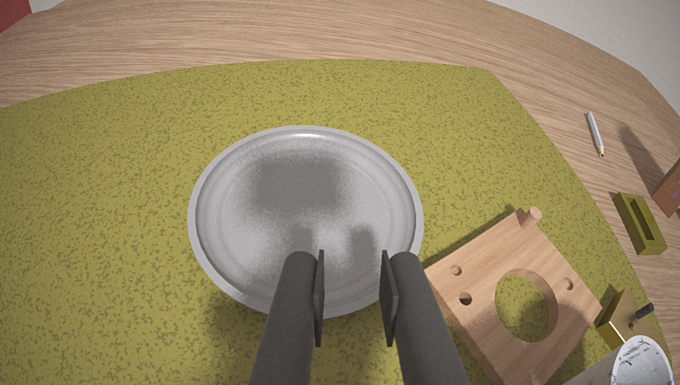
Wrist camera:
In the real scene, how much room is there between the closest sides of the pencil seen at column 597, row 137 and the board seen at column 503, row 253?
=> 18.9 centimeters
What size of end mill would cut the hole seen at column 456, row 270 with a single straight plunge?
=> 0.7 centimeters
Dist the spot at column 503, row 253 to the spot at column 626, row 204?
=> 17.8 centimeters
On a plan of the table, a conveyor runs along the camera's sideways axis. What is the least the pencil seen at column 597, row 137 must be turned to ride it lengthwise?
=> 65°
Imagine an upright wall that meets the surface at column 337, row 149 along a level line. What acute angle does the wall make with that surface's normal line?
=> 22°
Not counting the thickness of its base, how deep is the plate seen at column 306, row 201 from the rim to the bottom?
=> 1.0 centimeters
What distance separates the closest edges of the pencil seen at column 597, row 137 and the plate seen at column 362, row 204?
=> 26.2 centimeters
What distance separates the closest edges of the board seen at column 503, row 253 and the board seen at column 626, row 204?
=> 10.4 centimeters
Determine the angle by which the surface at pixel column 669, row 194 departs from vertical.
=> 0°
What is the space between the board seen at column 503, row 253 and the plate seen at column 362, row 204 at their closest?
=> 0.7 centimeters
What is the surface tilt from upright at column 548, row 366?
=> 90°
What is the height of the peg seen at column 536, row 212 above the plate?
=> 1.4 centimeters
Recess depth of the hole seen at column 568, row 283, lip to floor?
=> 0.3 centimeters
